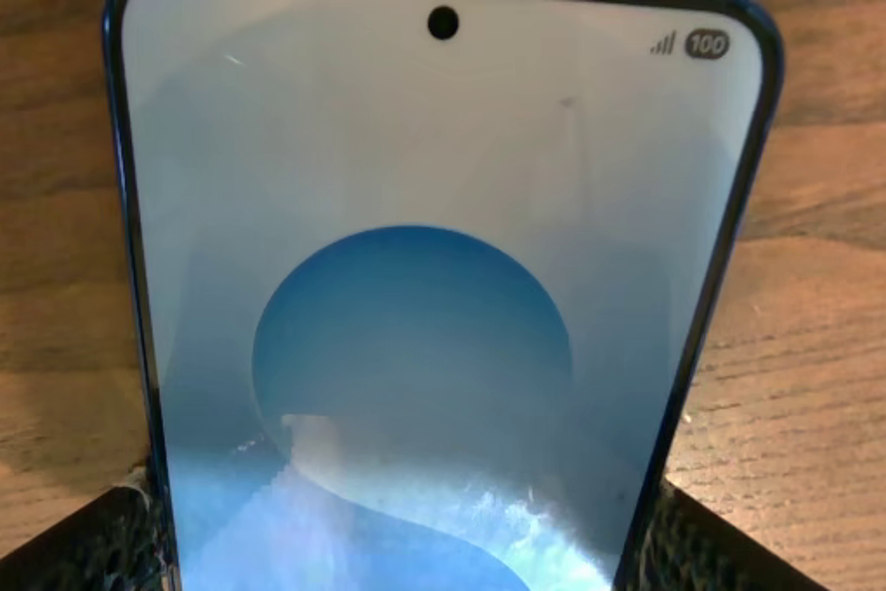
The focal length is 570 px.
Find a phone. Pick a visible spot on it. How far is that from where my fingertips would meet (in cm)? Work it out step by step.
Where the fingertips would meet: at (401, 511), depth: about 9.5 cm
Phone: at (439, 179), depth: about 6.7 cm
Ahead = object depth - fingertip depth = 6.7 - 9.5 = -2.8 cm
Right of the fingertips: about 0.5 cm
Down from the fingertips: about -5.0 cm
Straight-line distance = sqrt(ahead^2 + right^2 + down^2) = sqrt((-2.8)^2 + 0.5^2 + (-5.0)^2) = 5.8 cm
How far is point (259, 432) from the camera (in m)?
0.081
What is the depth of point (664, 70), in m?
0.062
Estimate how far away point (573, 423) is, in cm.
8.0
